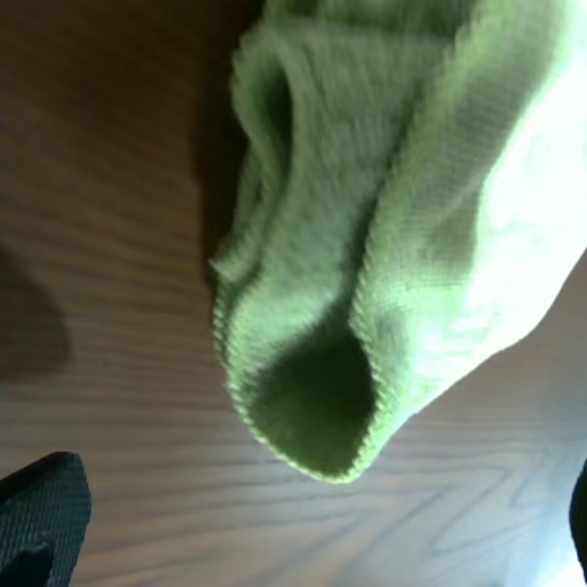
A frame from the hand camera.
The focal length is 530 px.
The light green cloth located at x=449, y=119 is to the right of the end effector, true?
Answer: yes
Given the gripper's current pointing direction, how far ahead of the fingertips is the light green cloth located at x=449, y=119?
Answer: Around 1.8 cm forward.
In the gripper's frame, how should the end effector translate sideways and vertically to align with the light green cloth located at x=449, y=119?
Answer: Move the gripper 2.1 cm right and 6.0 cm up.
